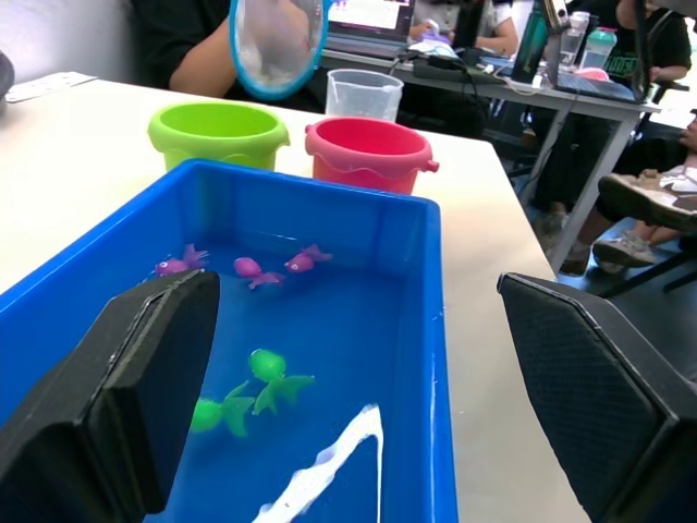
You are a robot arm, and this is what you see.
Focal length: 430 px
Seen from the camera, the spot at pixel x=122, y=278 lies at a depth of 26.0 centimeters.
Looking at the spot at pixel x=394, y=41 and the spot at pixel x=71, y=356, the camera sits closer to the spot at pixel x=71, y=356.
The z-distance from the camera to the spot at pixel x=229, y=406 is 21.3 centimeters.
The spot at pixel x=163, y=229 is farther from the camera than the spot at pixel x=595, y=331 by 22.3 centimeters.
